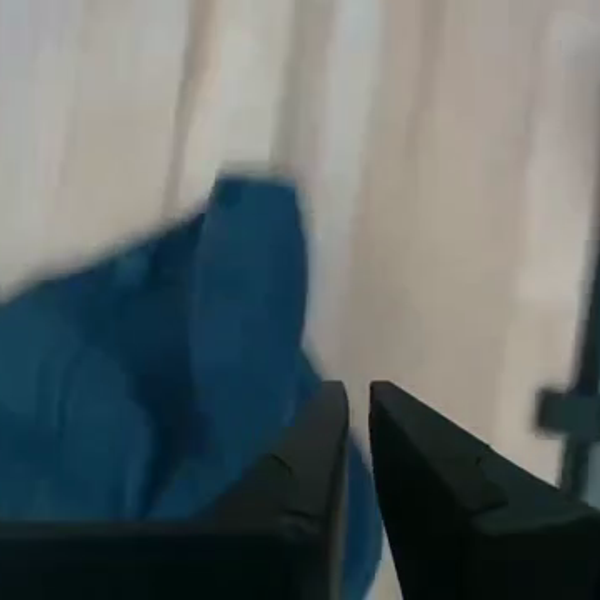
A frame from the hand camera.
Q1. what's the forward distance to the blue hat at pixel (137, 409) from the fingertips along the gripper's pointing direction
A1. ~113 mm.

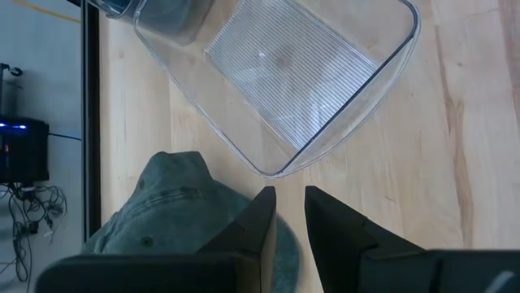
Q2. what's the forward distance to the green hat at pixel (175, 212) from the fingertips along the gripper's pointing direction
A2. ~105 mm.

